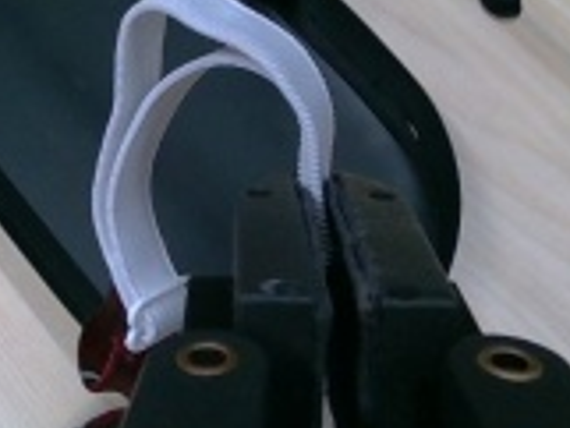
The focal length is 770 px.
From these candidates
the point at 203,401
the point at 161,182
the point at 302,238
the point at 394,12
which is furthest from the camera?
the point at 394,12

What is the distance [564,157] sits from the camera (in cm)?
32.8

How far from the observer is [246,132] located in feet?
1.047

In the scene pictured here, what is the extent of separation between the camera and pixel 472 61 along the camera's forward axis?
0.338 meters

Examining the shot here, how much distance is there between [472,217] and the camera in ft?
1.043

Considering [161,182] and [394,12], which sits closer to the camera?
[161,182]

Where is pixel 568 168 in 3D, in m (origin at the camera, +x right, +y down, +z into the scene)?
(0.117, -0.020, 0.327)

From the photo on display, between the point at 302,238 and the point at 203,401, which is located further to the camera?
the point at 302,238

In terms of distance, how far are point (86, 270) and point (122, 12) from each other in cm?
11.5

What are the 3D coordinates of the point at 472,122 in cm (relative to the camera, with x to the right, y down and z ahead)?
(7.9, -3.9, 33.0)

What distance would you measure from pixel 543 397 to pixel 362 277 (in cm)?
2.2

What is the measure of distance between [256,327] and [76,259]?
236 millimetres

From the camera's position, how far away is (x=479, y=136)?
329 millimetres

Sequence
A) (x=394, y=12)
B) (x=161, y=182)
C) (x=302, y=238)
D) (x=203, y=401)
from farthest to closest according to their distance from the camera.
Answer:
(x=394, y=12) > (x=161, y=182) > (x=302, y=238) > (x=203, y=401)

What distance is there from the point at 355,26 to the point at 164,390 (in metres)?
0.260

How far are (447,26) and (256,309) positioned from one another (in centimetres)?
29.0

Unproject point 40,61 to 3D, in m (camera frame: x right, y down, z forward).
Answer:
(-0.105, -0.066, 0.322)

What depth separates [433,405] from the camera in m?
0.077

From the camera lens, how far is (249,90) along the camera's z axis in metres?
0.325

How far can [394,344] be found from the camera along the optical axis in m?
0.076

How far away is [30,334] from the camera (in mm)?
291

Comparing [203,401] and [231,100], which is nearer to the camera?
[203,401]

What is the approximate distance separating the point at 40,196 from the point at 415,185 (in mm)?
152
